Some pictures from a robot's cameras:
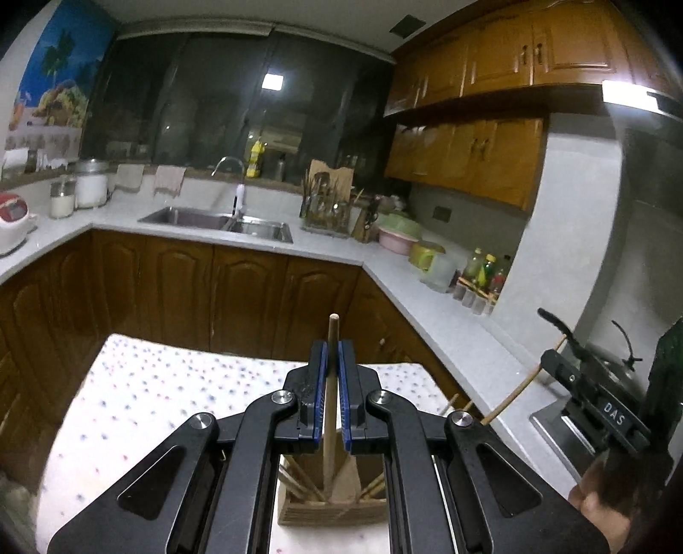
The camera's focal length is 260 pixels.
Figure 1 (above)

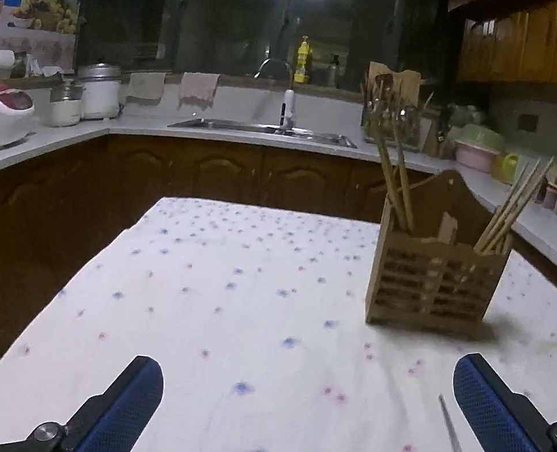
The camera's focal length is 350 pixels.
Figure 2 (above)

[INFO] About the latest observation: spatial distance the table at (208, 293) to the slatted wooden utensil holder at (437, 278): 26.2 centimeters.
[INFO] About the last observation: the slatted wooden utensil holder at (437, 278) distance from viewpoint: 35.3 centimeters.
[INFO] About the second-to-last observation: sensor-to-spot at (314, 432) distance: 6.9 centimeters.
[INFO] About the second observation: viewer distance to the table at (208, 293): 40.7 centimeters.
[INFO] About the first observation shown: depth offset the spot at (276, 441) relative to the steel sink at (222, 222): -134.1 centimeters.
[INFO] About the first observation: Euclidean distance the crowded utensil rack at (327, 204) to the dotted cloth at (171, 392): 130.8 centimeters.
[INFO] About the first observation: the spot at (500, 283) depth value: 95.8 centimeters.
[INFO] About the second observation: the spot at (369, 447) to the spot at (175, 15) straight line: 233.7 centimeters.
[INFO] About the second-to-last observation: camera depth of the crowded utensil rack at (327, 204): 149.1 centimeters.
